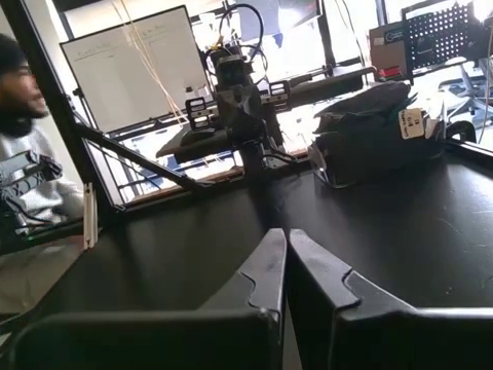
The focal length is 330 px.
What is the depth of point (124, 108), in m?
3.292
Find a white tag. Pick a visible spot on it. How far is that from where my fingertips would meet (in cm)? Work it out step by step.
Where the fingertips would meet: pixel (287, 241), depth ~ 10.9 cm
White tag: pixel (412, 130), depth ~ 56.5 cm
Forward = object depth - fingertip depth = 56.5 - 10.9 = 45.6 cm
Right of the fingertips ~ 25.7 cm
Down from the fingertips ~ -11.2 cm
Total distance = sqrt(forward**2 + right**2 + down**2) = sqrt(45.6**2 + 25.7**2 + (-11.2)**2) = 53.5 cm
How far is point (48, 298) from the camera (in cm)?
51.5
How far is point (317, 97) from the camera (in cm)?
110.4
